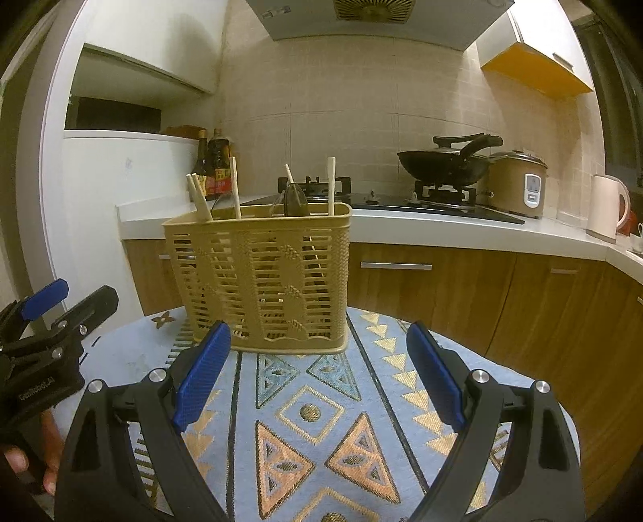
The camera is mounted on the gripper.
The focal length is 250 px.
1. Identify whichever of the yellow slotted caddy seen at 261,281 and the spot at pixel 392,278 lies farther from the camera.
The spot at pixel 392,278
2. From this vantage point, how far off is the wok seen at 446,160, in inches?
22.5 inches
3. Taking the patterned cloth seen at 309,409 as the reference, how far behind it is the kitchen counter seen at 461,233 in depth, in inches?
9.4 inches
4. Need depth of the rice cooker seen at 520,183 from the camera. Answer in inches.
25.8 inches
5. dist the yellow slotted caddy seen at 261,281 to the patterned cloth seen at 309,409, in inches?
4.9 inches
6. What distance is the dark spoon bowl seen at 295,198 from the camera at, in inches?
8.3 inches
